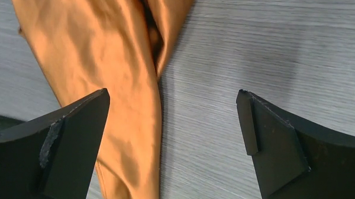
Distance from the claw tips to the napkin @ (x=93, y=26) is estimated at 152 millimeters.
